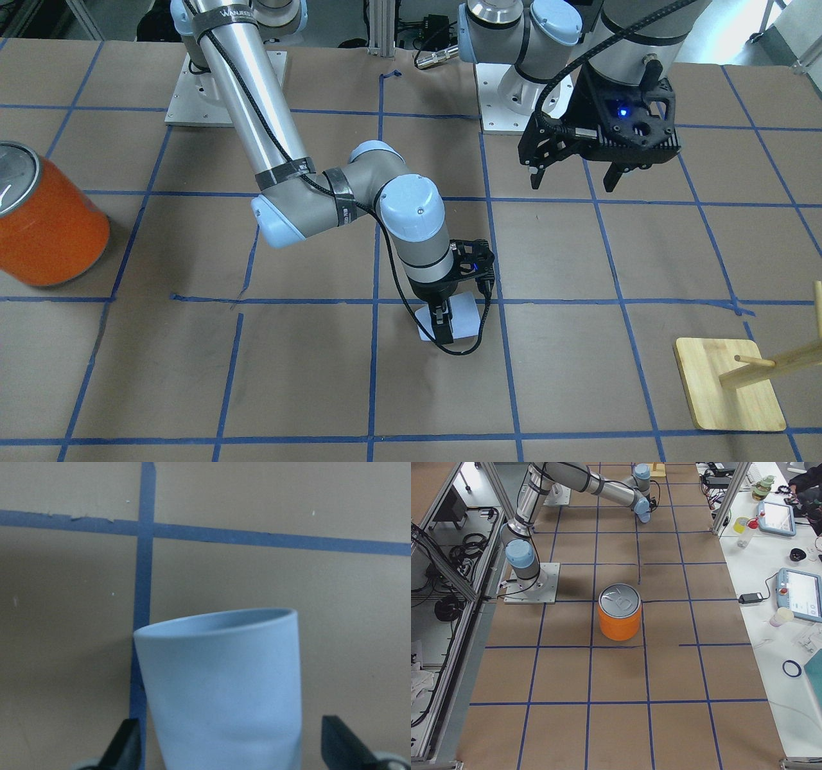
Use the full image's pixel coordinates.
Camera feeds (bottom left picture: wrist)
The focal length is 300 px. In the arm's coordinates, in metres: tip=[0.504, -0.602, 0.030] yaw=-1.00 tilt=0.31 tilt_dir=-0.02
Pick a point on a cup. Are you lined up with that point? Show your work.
Cup: pixel (221, 687)
Spot straight below the gripper: (229, 724)
Error right in the picture ~ -0.005 m
Error up in the picture ~ 0.020 m
Picture right, in the arm's axes = (cos(yaw), sin(yaw)) = (cos(-1.00), sin(-1.00)) = (0.540, -0.841)
Picture up, in the arm's axes = (-sin(yaw), cos(yaw)) = (0.841, 0.540)
Move = error right * picture right + error up * picture up = -0.005 * (0.540, -0.841) + 0.020 * (0.841, 0.540) = (0.014, 0.015) m
Target = tip + move = (0.504, -0.602) + (0.014, 0.015) = (0.518, -0.587) m
Length of the move = sqrt(0.014**2 + 0.015**2) = 0.021 m
Lined up (within 0.02 m)? 0.021 >= 0.02, so no
